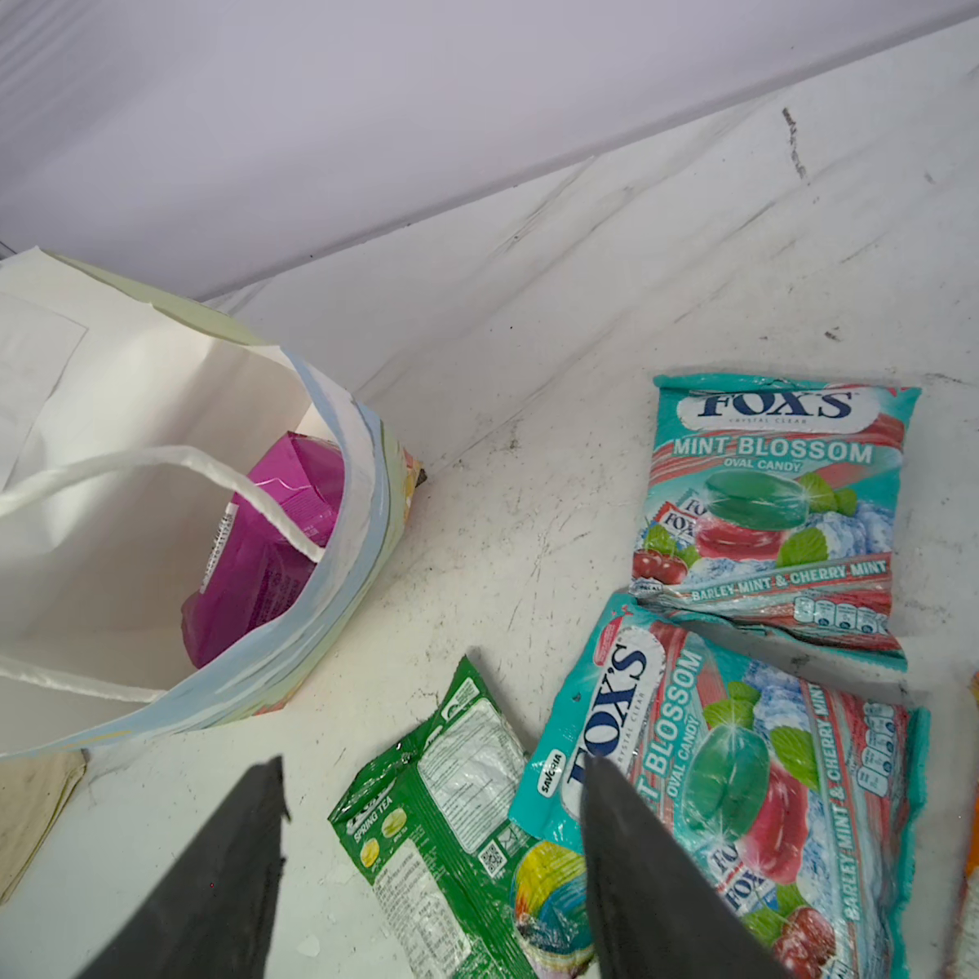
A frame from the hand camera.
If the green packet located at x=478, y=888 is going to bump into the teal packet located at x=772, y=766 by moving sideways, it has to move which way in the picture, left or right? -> right
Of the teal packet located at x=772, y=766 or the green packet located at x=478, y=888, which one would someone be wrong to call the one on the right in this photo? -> the green packet
